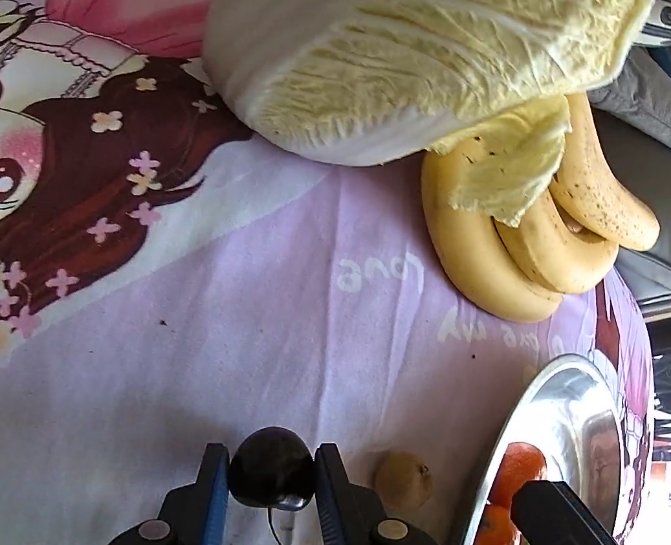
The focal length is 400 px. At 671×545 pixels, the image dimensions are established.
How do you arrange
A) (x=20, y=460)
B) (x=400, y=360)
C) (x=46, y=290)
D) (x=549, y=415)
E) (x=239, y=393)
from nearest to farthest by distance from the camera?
(x=20, y=460)
(x=46, y=290)
(x=239, y=393)
(x=400, y=360)
(x=549, y=415)

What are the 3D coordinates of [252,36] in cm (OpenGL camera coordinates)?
(-2.4, 8.4, -11.9)

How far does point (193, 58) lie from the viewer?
0.174m

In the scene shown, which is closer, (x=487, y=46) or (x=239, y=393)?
(x=487, y=46)

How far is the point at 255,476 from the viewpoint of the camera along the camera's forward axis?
102 millimetres

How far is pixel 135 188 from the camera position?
5.33 inches

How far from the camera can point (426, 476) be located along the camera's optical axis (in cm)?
14.9

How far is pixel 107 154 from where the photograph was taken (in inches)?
5.23

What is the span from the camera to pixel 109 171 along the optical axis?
0.132 m

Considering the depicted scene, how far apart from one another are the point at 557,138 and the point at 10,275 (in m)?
0.192

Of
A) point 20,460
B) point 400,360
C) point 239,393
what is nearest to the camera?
point 20,460

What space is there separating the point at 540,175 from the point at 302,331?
108 mm

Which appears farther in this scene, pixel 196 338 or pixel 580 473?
pixel 580 473

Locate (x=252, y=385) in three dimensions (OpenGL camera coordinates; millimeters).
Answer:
(-30, -40, -136)

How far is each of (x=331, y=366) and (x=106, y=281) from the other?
0.092 m

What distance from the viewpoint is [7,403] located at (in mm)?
88

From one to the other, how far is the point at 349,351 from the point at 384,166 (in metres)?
0.105

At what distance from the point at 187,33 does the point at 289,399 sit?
19.6 cm

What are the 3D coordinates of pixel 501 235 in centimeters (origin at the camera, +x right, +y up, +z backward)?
(8.9, 2.3, -19.8)

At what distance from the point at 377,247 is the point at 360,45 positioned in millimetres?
99

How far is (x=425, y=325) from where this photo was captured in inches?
7.60

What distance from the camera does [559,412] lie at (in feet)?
0.797

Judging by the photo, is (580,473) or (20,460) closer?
(20,460)
